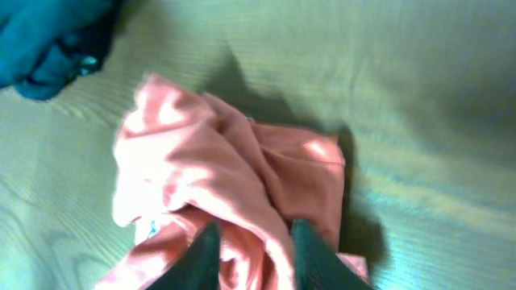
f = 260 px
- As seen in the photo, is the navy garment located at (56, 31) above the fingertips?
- Yes.
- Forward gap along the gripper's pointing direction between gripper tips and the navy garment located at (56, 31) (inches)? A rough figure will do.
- 12 in.
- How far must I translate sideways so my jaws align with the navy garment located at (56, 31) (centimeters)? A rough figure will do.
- Left 27 cm.
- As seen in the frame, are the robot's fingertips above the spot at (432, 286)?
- Yes.
